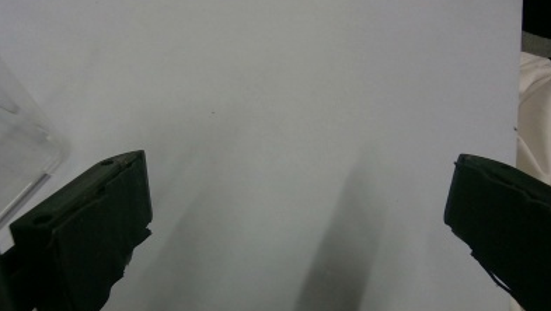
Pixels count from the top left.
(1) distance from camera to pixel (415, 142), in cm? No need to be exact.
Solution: The depth is 16 cm.
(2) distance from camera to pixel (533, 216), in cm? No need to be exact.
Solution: The depth is 7 cm.
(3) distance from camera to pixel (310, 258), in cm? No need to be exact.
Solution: The depth is 12 cm.
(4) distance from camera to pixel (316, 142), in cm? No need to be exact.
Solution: The depth is 15 cm.
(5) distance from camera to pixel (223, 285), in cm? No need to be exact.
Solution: The depth is 11 cm.
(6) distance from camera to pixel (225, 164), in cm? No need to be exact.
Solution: The depth is 13 cm.
